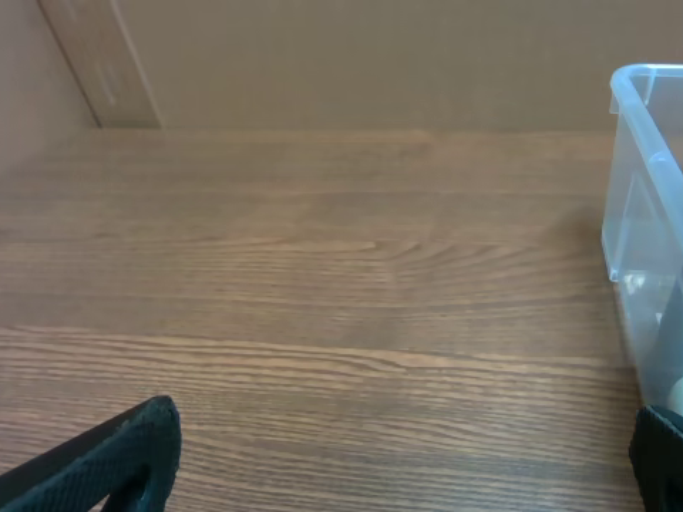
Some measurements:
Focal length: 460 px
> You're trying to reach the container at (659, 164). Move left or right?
right
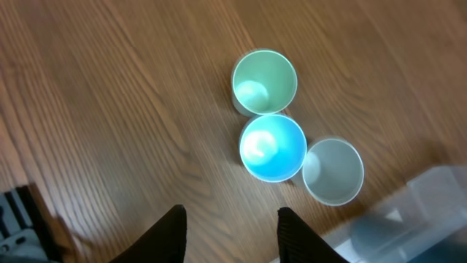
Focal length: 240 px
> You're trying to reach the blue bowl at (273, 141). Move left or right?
right
